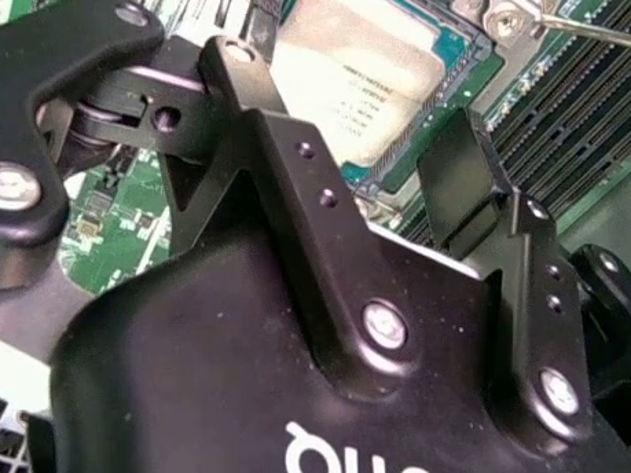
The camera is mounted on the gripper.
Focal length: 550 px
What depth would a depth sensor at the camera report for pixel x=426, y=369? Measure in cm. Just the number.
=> 8.2
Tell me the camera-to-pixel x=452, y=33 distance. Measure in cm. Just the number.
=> 13.5
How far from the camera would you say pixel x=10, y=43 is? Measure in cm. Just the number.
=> 8.3
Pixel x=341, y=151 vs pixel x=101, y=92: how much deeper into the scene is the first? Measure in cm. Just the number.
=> 4.9
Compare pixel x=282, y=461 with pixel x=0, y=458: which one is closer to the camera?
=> pixel x=282, y=461
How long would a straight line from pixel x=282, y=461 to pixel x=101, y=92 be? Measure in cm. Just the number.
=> 7.8
